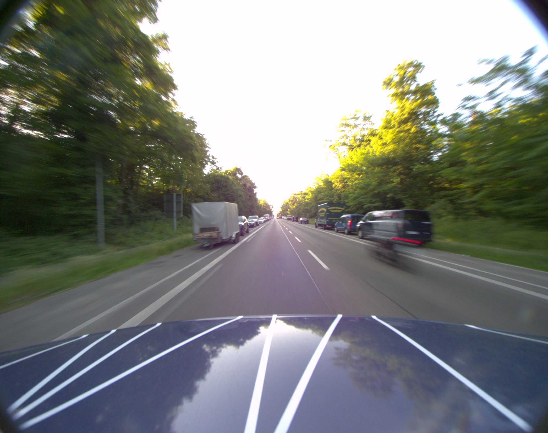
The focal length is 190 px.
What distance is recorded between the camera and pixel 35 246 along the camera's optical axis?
8.25 metres

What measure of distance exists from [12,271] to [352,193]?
1270 inches

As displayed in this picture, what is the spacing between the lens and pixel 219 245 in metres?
11.9

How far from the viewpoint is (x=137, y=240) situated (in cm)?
1358

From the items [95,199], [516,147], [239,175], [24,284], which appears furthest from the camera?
[239,175]

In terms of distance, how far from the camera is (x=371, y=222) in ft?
39.9

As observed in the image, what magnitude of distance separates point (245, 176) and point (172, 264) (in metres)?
56.6

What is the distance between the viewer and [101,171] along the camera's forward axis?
10989mm

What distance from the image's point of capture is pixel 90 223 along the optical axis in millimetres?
11064

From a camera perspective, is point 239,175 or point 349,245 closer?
point 349,245

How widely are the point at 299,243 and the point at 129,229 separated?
1362cm

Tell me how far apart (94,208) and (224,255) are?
8306 mm

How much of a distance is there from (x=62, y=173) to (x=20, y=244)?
3.49 meters

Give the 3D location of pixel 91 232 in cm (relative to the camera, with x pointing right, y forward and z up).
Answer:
(-1057, 1105, -80)

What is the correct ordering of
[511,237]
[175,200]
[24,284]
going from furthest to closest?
[175,200]
[24,284]
[511,237]

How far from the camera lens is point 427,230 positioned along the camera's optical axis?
952 centimetres

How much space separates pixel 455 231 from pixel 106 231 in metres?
24.1

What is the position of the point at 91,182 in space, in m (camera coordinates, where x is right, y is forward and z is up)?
(-11.70, 12.25, 2.30)

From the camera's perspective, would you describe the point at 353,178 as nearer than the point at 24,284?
No

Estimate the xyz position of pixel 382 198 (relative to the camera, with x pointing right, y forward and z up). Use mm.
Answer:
(14031, 25151, 2580)

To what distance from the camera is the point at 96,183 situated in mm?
10303

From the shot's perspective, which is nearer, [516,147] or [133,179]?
[516,147]

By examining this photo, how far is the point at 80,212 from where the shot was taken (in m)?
10.4
